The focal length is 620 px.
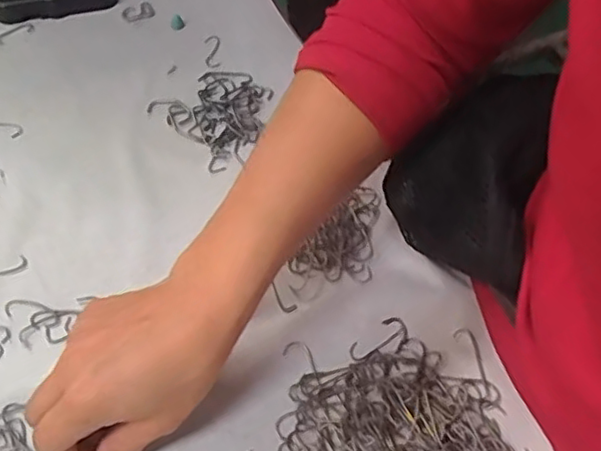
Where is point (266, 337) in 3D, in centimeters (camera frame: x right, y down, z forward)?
(-2.2, 6.8, 38.2)

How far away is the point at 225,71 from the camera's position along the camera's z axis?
1.696 ft

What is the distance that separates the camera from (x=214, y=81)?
50.5 centimetres

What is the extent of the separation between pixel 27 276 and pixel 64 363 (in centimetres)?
12.1

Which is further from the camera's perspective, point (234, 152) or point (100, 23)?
point (100, 23)

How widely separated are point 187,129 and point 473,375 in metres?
0.27

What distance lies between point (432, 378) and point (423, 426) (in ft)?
0.11

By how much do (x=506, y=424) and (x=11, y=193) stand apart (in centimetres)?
35.2

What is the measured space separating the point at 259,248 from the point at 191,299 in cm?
4.1

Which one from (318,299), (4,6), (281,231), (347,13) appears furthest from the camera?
(4,6)

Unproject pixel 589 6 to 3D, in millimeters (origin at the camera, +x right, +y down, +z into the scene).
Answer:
(89, -68, 204)

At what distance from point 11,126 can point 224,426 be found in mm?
281

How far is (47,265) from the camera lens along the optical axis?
398mm

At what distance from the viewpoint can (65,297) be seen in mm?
385

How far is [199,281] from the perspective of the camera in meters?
0.30

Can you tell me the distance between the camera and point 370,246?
429mm

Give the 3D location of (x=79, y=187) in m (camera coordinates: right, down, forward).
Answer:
(-0.160, -0.027, 0.437)

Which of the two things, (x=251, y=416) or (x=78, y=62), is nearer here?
(x=251, y=416)

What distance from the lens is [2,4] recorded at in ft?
1.68

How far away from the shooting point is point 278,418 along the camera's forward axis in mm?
356

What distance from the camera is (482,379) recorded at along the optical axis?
382mm

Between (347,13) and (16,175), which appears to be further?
(16,175)

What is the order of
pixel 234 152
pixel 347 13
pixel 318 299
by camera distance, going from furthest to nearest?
pixel 234 152 > pixel 318 299 > pixel 347 13
